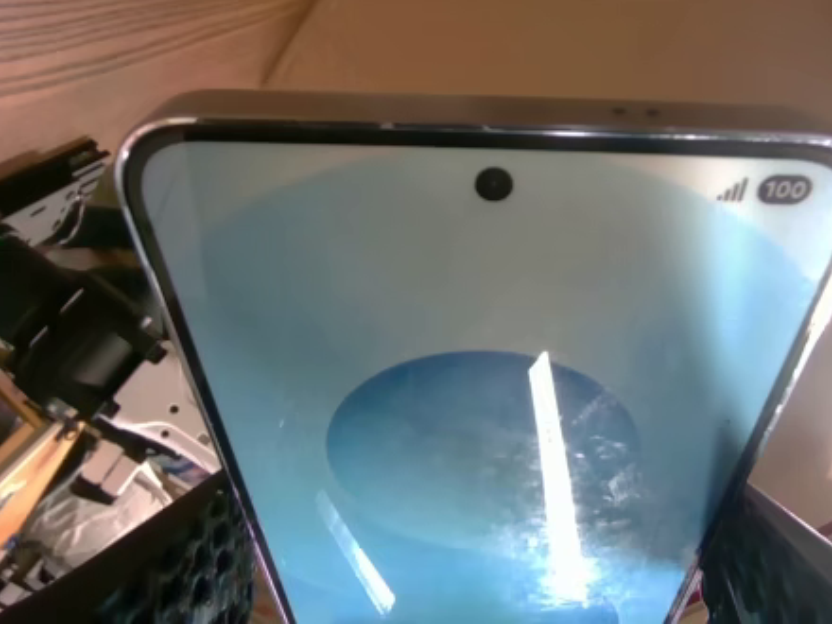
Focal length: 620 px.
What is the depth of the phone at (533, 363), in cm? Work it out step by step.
True size ≈ 7.4 cm
Opposite edges: (183, 355), (797, 370)
Size in the image = √((797 - 183)² + (370 - 355)²) = 614 px
Distance from the camera = focal length × true size / size in the image = 620 × 7.4 / 614 = 7.5 cm
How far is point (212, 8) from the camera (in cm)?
55.2
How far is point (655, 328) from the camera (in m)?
0.071
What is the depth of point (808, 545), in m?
0.068
